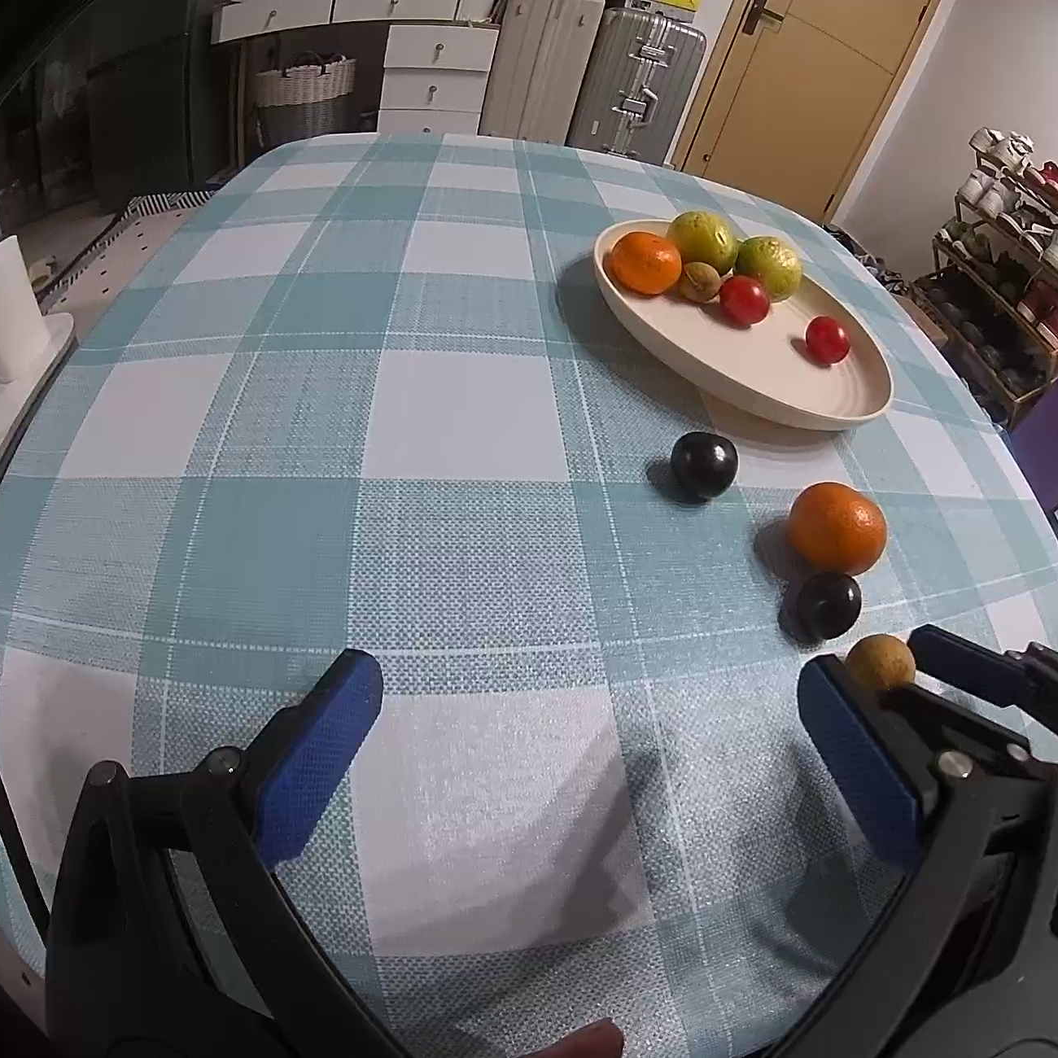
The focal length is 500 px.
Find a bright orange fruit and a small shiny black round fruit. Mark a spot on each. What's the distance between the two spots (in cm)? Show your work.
Bright orange fruit: at (645, 262), depth ≈ 25.4 cm
Small shiny black round fruit: at (705, 461), depth ≈ 18.4 cm
Gap across the image ≈ 12.0 cm
Depth gap = 25.4 − 18.4 = 7.0 cm
Distance = √(gap across the image² + depth gap²) = √(12.0² + 7.0²) = 13.9 cm
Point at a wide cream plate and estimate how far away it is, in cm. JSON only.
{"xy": [758, 369], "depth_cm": 26.2}
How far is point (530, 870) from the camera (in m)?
0.11
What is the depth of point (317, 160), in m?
0.33
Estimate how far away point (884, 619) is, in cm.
18.6
